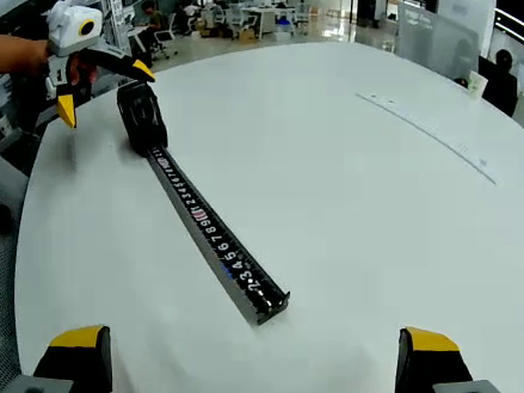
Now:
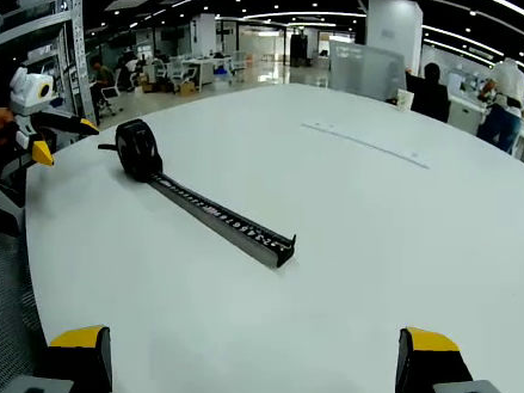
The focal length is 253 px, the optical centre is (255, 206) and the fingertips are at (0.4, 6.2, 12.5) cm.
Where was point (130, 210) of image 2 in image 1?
[125, 190]
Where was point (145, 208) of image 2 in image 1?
[139, 189]
